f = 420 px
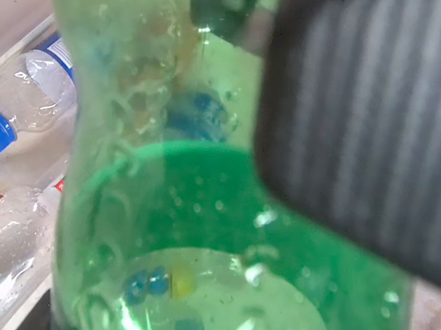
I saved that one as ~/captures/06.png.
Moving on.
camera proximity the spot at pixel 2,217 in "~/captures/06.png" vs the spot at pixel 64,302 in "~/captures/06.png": The spot at pixel 64,302 in "~/captures/06.png".
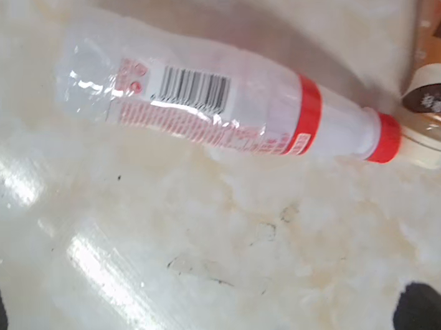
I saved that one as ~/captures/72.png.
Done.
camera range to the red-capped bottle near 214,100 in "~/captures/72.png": 217 mm.
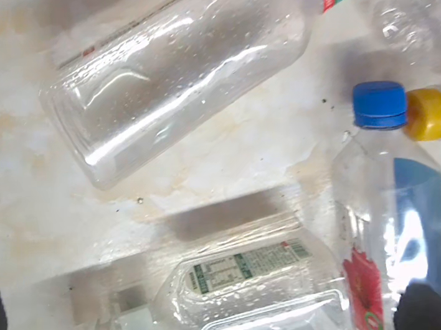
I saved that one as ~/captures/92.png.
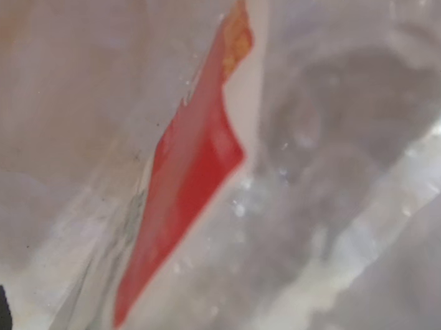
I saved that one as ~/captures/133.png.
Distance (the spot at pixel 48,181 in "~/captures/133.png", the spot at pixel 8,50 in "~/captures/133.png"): 36 mm.
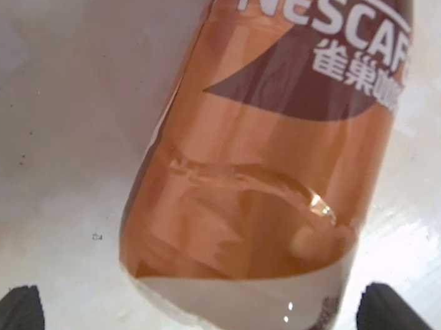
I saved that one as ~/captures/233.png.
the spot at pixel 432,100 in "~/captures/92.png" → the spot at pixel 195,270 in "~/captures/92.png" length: 172 mm.
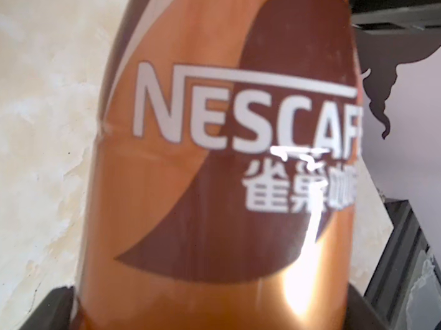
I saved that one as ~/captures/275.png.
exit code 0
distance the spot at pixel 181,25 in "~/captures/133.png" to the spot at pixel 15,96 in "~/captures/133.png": 47 mm.
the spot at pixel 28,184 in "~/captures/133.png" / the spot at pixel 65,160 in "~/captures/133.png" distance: 15 mm.
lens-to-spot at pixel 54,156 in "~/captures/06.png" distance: 352 mm.
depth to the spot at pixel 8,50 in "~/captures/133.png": 94 mm.
